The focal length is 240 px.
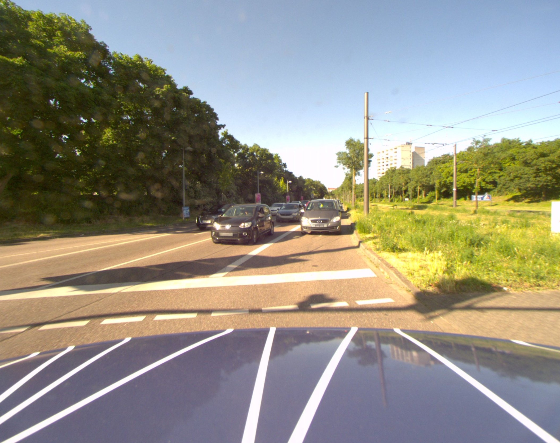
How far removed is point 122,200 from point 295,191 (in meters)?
57.1

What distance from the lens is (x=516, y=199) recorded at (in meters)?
41.7

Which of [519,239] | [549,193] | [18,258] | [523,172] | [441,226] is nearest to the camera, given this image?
[18,258]

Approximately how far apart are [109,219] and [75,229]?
3.08m

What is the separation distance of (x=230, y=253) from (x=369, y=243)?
432 centimetres

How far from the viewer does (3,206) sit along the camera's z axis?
12373 mm

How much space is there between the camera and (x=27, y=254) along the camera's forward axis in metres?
8.33

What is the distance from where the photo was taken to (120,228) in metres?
14.6

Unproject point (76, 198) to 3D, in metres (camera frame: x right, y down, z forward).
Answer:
(-13.32, -1.52, 15.30)

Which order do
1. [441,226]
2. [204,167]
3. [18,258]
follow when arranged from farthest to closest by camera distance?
[204,167] > [441,226] > [18,258]

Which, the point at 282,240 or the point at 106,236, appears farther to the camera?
the point at 106,236

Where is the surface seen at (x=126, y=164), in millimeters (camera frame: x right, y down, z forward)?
(-10578, -3925, 16068)

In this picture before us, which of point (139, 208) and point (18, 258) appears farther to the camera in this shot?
point (139, 208)

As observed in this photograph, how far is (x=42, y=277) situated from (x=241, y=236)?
5.05 m

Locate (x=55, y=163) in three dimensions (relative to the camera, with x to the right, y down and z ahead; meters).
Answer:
(-11.69, -3.04, 12.04)

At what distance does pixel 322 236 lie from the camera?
1085cm

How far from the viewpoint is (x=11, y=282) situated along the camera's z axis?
206 inches

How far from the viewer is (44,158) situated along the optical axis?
469 inches

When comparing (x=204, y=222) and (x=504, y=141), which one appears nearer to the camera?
(x=204, y=222)

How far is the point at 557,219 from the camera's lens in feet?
27.7

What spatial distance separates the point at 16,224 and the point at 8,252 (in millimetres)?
5268

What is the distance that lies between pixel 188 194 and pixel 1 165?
15775 millimetres

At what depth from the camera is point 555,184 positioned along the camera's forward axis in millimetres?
40966
